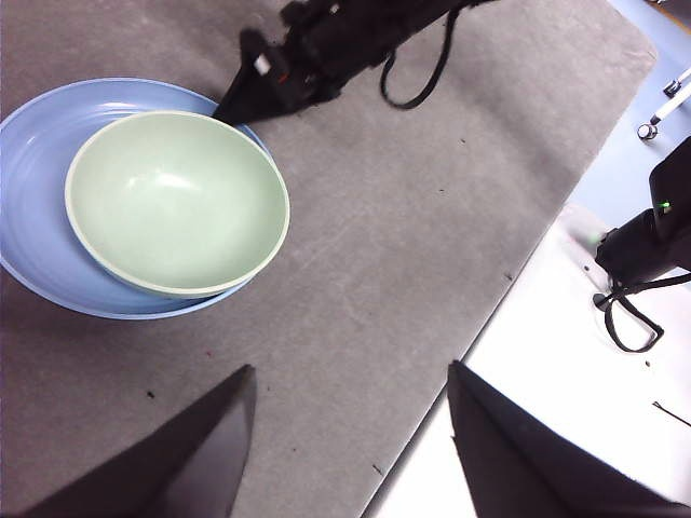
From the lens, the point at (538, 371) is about 42.5 centimetres away.
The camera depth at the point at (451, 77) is 57.5 centimetres.
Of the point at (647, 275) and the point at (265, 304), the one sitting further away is the point at (647, 275).
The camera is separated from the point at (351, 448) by 34.1 centimetres.
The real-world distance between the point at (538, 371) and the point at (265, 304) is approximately 24.1 centimetres.
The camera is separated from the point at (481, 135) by 54.6 centimetres.
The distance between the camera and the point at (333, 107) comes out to 48.3 centimetres.
